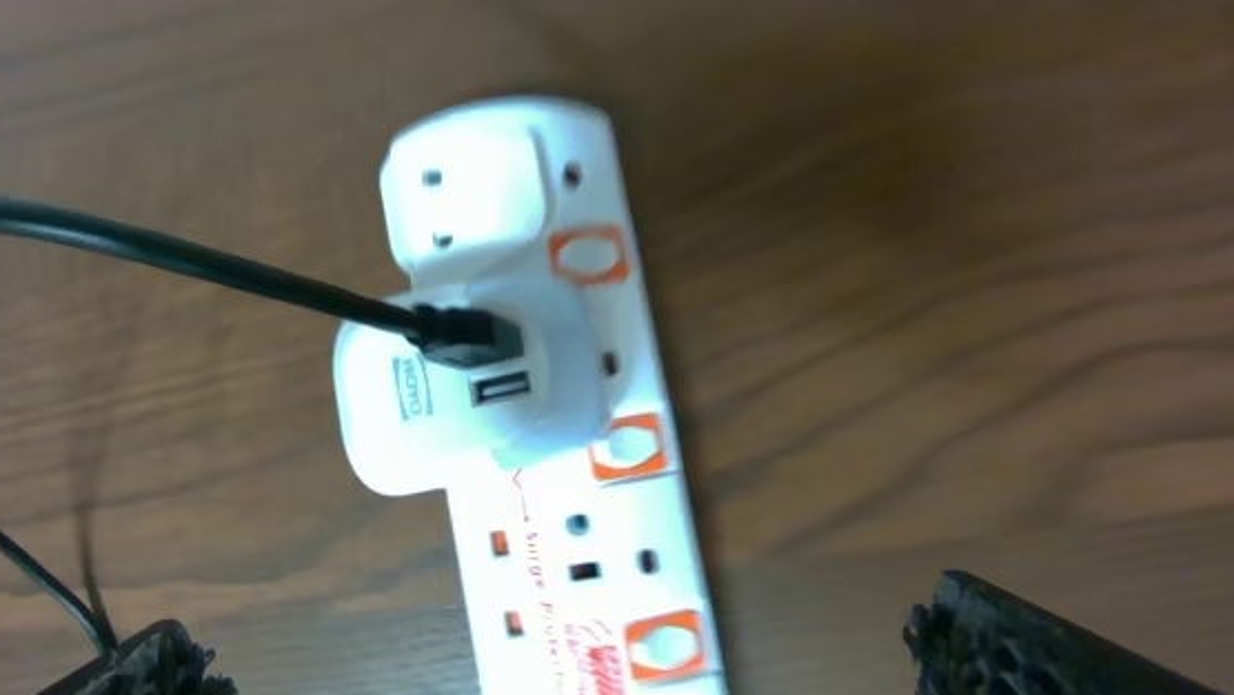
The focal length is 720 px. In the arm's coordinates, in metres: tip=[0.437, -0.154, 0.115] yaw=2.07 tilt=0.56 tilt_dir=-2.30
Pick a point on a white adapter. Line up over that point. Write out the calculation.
White adapter: at (533, 434)
Going straight down, the gripper lands at: (614, 564)
Gap right in the picture ~ -0.015 m
Gap up in the picture ~ 0.032 m
Picture right, in the arm's axes = (cos(yaw), sin(yaw)) = (cos(2.07), sin(2.07)) = (-0.479, 0.878)
Picture up, in the arm's axes = (-sin(yaw), cos(yaw)) = (-0.878, -0.479)
Move = gap right * picture right + gap up * picture up = -0.015 * (-0.479, 0.878) + 0.032 * (-0.878, -0.479) = (-0.021, -0.028) m
Target = tip + move = (0.437, -0.154) + (-0.021, -0.028) = (0.416, -0.182) m
Distance to move = sqrt((-0.021)**2 + (-0.028)**2) = 0.035 m
Lined up before the move (within 0.02 m)? 0.035 >= 0.02, so no
